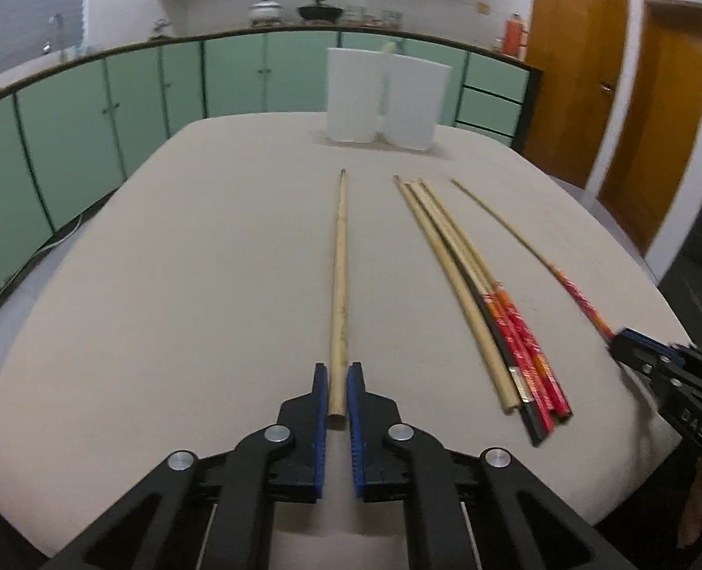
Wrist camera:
The depth of pixel (x=132, y=336) is 13 cm.
The 3D distance between pixel (x=358, y=273) and pixel (x=525, y=198) comes to 26 cm.
Pixel (x=402, y=357) lies at roughly 15 cm from the camera.
In the depth comparison of pixel (x=525, y=198) and pixel (x=406, y=349), the closer one is pixel (x=406, y=349).
Relative to the camera, pixel (x=358, y=273) sits at a depth of 19 cm.
